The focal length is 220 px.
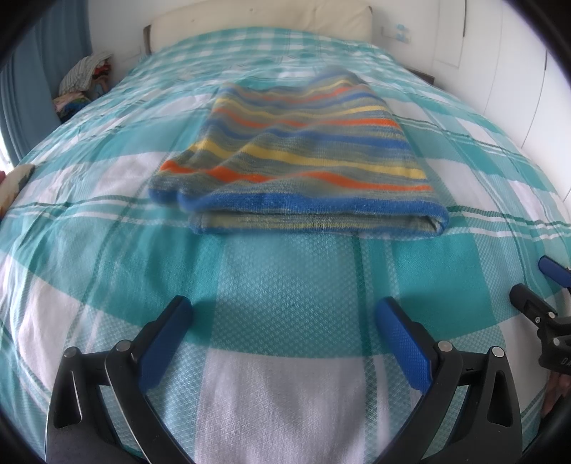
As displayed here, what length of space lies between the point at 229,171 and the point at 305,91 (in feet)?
0.626

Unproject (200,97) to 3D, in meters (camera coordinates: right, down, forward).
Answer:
(-0.134, -0.226, 0.291)

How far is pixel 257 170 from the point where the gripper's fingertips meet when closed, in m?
0.077

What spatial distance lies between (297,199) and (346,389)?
9.4cm

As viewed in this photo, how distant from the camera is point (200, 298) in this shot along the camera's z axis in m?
0.099

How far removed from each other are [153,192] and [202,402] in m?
0.113

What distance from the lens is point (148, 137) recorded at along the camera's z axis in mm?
216

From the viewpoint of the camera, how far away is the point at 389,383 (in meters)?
0.069

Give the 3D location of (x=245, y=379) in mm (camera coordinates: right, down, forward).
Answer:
(-15, 58, 74)

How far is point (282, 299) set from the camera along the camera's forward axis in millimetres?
96

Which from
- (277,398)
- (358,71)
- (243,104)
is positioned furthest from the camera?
(358,71)

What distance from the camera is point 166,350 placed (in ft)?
0.230

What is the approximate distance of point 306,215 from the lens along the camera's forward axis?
4.83 inches

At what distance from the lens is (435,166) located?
0.541 feet

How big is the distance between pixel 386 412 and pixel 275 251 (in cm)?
9.4

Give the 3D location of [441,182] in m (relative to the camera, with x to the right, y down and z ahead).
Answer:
(0.136, -0.046, 0.149)

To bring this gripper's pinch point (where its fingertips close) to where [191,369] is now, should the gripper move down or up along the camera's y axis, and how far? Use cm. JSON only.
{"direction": "down", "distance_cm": 2.3}

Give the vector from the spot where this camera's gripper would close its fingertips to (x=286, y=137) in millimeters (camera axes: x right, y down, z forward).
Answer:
(3, -107, 21)

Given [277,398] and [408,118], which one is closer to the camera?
[277,398]

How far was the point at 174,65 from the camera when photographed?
0.856m

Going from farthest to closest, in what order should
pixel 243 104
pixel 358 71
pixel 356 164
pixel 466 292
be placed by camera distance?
1. pixel 358 71
2. pixel 243 104
3. pixel 356 164
4. pixel 466 292

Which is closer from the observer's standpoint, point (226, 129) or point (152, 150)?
point (226, 129)

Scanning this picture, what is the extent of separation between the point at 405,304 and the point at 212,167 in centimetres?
13.5

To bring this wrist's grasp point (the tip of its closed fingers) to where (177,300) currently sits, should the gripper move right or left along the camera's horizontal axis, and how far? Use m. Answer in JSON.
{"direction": "left", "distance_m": 0.048}

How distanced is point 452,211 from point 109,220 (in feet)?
0.875

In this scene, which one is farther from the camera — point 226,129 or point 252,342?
point 226,129

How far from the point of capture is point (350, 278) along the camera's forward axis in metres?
0.103
